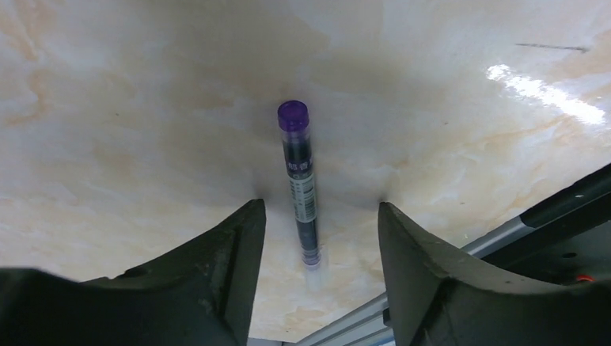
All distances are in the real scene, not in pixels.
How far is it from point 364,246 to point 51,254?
0.189 meters

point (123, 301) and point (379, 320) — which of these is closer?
point (123, 301)

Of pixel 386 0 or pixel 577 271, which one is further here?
pixel 577 271

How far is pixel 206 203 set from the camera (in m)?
0.157

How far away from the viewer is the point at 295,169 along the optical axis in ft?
0.394

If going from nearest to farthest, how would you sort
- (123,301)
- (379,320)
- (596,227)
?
(123,301), (596,227), (379,320)

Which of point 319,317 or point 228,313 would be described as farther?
point 319,317

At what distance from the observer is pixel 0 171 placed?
147 mm

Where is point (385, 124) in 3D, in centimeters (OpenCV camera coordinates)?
(2.7, -1.6, 11.2)

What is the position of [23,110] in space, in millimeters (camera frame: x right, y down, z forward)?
(-95, -21, 117)

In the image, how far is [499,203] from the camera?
5.65 inches

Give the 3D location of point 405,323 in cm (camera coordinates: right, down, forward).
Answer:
(2.8, 4.2, 9.6)

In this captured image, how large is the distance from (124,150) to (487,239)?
16.9cm

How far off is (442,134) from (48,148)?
146mm

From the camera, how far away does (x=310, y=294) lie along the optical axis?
0.809ft

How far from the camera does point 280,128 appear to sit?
0.110 meters

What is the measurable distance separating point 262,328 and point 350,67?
29.9 cm

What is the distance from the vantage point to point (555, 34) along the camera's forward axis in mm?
83

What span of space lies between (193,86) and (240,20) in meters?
0.028

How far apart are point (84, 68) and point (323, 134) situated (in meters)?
0.075

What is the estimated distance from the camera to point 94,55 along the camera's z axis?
0.322 ft

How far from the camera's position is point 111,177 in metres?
0.146

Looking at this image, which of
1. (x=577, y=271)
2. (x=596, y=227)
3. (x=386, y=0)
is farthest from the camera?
(x=577, y=271)
